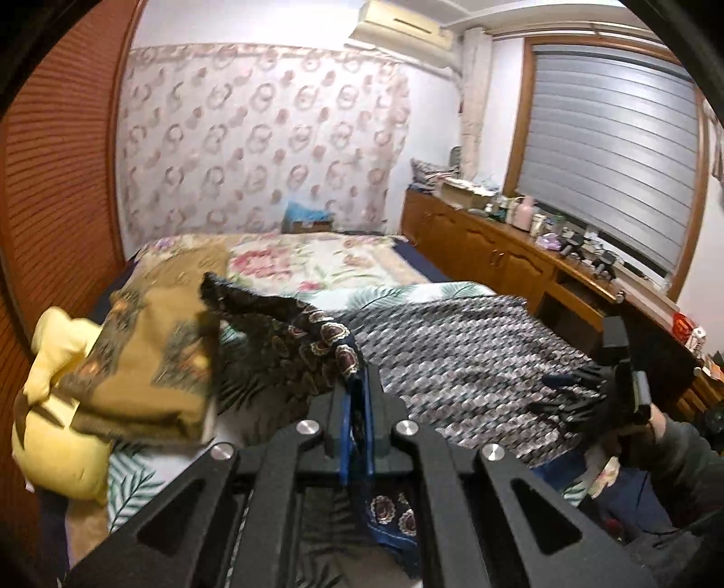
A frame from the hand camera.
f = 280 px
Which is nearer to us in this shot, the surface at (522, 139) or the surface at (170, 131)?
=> the surface at (170, 131)
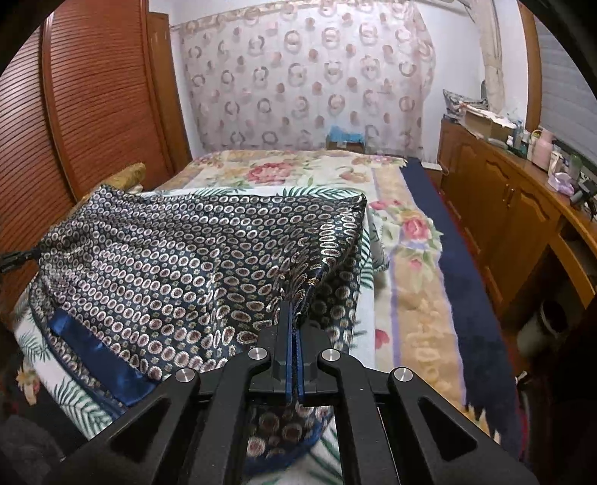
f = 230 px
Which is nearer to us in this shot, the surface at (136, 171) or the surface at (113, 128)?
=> the surface at (136, 171)
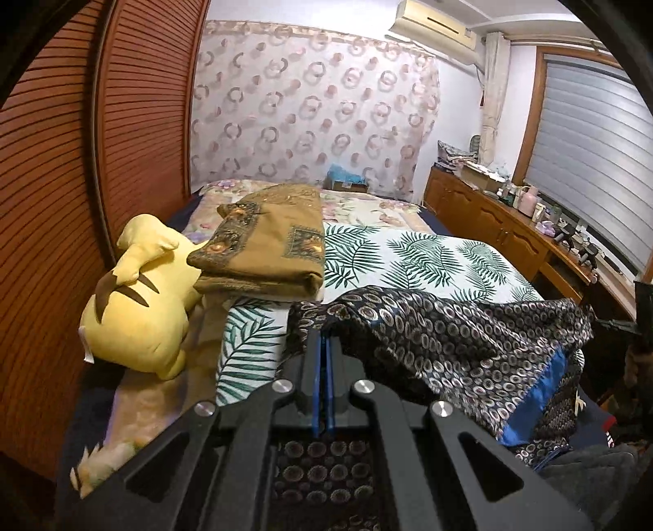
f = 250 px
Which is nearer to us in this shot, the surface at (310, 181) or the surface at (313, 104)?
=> the surface at (313, 104)
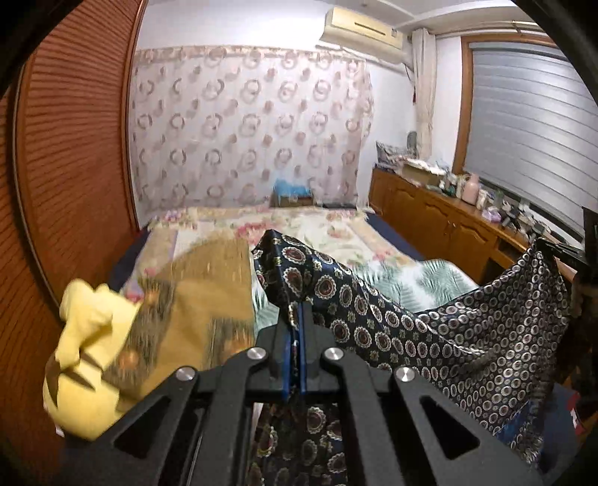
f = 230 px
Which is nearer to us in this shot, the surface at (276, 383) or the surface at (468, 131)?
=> the surface at (276, 383)
